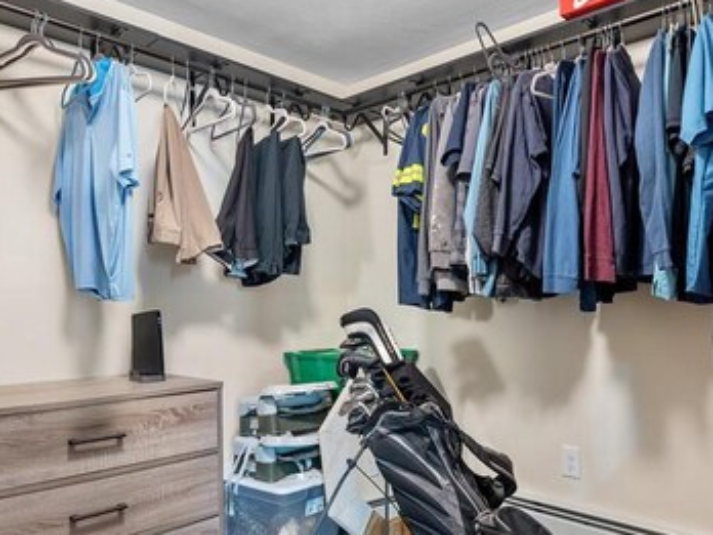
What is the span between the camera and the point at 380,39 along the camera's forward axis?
2721 mm

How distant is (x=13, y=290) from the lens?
6.91 ft

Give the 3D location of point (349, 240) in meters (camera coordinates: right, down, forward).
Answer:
(-0.02, -0.13, 3.13)

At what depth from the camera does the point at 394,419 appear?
169 centimetres

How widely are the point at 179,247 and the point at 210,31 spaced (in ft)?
3.37

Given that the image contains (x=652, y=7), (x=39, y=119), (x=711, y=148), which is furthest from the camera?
(x=39, y=119)

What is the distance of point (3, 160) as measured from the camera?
2.13 metres

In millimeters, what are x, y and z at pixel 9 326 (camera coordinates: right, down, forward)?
(-1140, 209, 2087)

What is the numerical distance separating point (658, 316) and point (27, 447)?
79.3 inches

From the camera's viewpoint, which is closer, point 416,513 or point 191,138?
point 416,513

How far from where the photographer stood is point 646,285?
202 centimetres

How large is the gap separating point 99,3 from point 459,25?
142 cm

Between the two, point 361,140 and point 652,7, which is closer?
point 652,7

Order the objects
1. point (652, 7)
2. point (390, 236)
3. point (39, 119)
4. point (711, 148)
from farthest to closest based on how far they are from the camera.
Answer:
point (390, 236) → point (39, 119) → point (652, 7) → point (711, 148)

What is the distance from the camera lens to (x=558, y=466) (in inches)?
89.6

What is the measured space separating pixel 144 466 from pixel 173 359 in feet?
2.38

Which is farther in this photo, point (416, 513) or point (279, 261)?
point (279, 261)

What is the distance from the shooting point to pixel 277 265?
245 centimetres

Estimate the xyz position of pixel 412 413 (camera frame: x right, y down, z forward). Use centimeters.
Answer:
(17, 43, 168)

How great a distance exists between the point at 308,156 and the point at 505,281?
1.36 meters

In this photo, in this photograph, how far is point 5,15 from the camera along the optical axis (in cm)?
214

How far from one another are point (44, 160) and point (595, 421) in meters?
2.22

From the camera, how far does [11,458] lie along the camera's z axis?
1.57m
